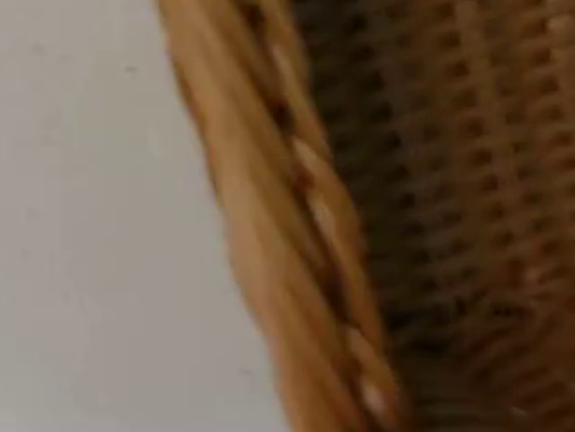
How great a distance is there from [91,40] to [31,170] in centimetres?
2.5

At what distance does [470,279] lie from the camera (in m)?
0.200

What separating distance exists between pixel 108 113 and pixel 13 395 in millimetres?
51

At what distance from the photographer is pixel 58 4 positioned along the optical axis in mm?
186

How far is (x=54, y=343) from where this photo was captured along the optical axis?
7.33 inches

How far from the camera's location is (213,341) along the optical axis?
0.200 meters

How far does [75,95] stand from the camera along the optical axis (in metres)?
0.188

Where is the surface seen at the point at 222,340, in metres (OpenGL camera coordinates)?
(-0.012, -0.023, -0.201)

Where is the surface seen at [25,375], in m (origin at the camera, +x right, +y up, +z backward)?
(-0.044, -0.027, -0.184)

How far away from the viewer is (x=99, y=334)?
19.0cm

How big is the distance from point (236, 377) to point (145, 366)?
18 mm

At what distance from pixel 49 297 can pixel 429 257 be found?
0.067 meters

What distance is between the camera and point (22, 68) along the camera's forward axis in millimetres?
184

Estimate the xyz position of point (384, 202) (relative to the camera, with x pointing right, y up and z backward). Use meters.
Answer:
(0.017, 0.002, -0.193)

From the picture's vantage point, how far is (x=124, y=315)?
192mm

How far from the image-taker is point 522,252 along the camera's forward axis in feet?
0.664
